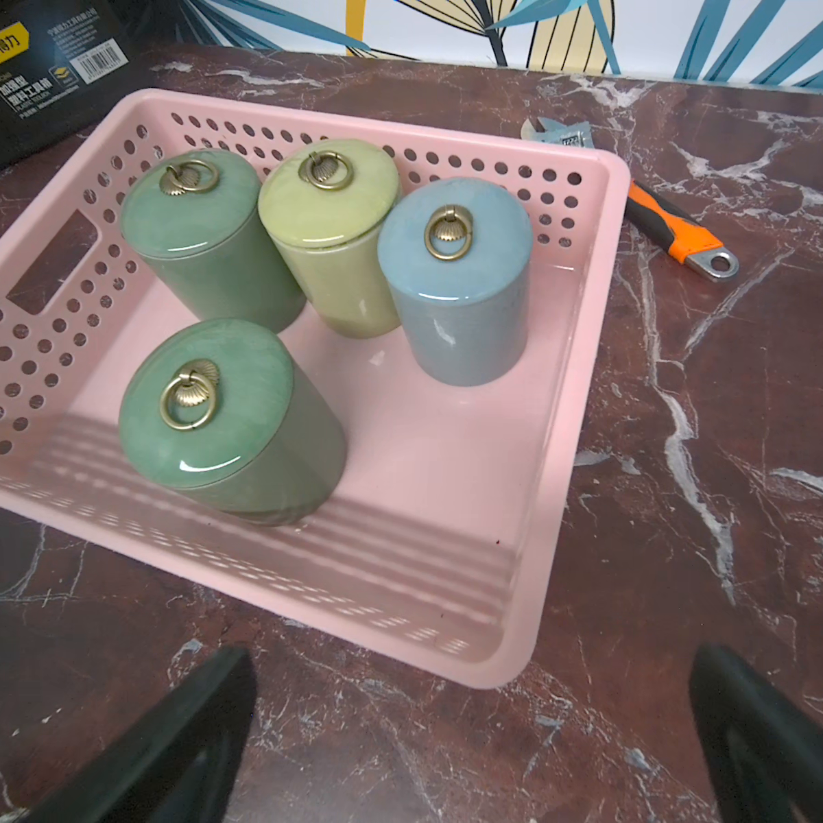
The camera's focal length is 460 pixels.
How far does the hand have to reach forward to get level with the pink basket at (414,570) (centimeters)? Answer in JSON.
Answer:
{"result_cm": 12.7}
I need the distance between the fingertips and the olive-green tea canister at (231,433). I need it in centimeters. Answer in JSON.
Answer:
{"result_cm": 14.9}
Find the left/right offset of the pink basket at (414,570) relative to the tips of the gripper. I need it in centimeters. Answer in JSON. Count right as positive.
Answer:
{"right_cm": -3.2}
